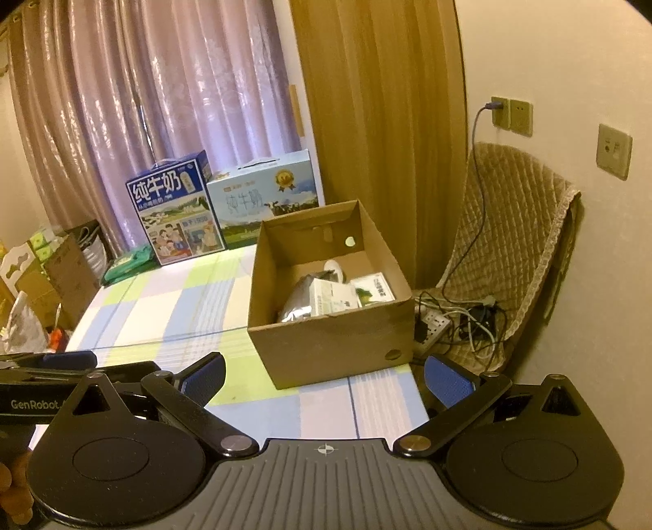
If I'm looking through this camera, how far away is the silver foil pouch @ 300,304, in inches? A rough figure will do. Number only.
20

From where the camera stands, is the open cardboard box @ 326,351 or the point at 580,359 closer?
open cardboard box @ 326,351

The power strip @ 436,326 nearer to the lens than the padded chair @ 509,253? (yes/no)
No.

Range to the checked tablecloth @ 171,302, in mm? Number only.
672

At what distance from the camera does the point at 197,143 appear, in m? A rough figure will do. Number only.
1.47

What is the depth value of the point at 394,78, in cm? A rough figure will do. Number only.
72

